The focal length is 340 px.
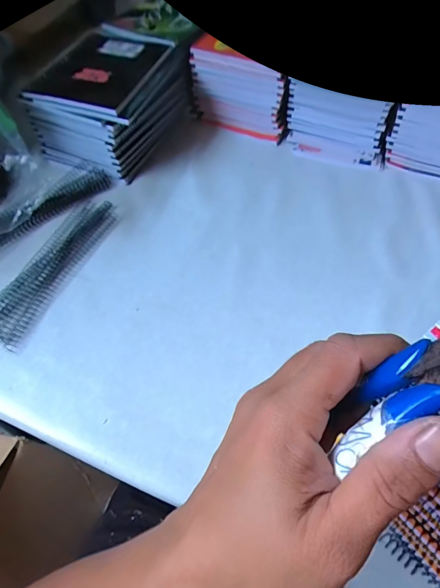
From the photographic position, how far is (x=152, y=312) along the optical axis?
419 millimetres

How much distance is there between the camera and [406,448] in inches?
4.34

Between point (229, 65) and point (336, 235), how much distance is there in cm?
32.1

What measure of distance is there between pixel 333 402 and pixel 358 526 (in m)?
0.04

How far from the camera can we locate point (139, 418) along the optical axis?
0.35 metres

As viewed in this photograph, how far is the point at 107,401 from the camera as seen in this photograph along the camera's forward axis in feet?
1.18

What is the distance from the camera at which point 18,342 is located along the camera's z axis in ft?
1.31

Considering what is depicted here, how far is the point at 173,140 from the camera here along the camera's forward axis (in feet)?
2.02

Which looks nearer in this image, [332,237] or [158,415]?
[158,415]

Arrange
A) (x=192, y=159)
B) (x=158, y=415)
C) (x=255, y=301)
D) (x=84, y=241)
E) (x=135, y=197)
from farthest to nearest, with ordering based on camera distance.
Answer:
(x=192, y=159), (x=135, y=197), (x=84, y=241), (x=255, y=301), (x=158, y=415)

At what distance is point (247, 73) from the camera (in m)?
0.54

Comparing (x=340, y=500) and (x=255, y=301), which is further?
(x=255, y=301)

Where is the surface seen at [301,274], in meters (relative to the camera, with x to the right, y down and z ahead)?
(0.106, -0.025, 0.448)

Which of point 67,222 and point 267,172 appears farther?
point 267,172

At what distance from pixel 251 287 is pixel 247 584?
1.110 feet

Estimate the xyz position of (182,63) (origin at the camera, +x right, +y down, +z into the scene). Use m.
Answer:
(-0.062, -0.378, 0.565)

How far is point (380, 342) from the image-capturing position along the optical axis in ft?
0.45

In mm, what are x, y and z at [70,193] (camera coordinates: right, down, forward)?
(-228, -152, 525)

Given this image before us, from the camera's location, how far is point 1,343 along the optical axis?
0.39 meters

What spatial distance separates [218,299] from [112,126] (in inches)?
11.04

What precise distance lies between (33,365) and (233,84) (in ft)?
1.68

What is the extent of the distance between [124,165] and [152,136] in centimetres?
7.7

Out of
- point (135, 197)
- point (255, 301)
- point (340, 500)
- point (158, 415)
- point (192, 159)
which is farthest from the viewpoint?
point (192, 159)
